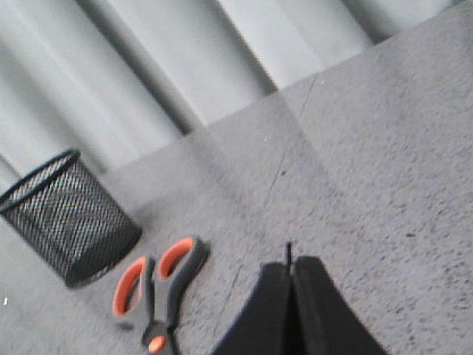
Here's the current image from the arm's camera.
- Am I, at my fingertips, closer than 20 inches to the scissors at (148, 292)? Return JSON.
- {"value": true}
